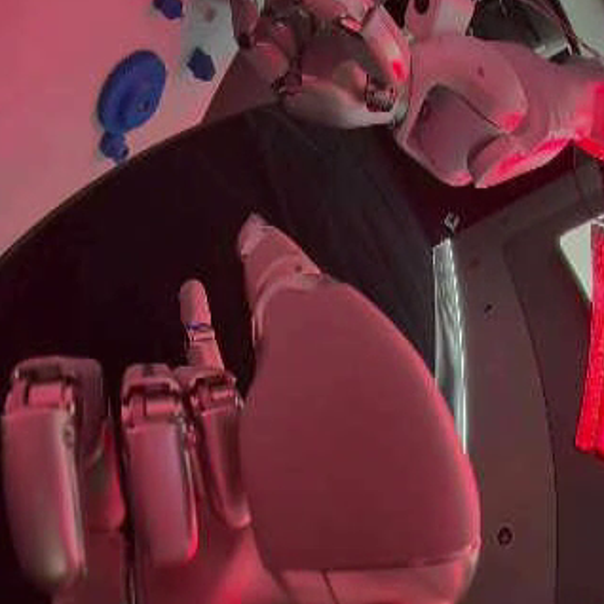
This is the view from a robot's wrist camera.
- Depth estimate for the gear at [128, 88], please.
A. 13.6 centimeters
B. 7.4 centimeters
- A.
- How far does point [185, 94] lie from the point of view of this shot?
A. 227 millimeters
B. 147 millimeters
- A.
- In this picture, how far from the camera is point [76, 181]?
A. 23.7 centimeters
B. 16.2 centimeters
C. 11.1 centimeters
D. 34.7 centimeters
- B.
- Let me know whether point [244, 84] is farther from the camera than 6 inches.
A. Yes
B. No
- A.
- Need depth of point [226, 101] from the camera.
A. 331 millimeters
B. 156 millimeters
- A.
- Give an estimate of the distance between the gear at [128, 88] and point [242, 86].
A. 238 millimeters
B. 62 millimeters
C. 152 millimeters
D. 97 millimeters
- A.
